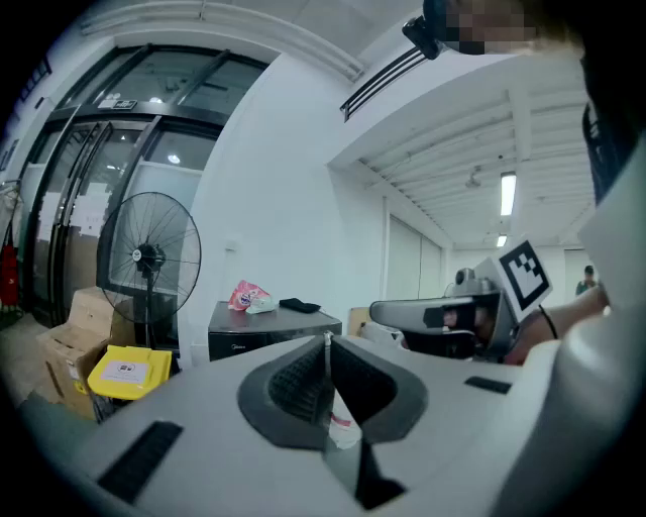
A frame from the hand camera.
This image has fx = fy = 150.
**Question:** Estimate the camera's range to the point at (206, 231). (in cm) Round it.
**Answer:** 105 centimetres

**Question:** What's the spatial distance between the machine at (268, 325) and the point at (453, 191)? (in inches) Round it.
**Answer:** 131 inches

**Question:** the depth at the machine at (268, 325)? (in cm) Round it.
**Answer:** 59 centimetres

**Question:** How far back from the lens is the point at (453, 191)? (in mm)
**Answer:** 2125 millimetres

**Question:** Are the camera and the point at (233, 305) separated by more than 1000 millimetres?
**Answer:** No

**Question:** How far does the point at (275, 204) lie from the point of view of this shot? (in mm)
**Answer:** 1394 millimetres

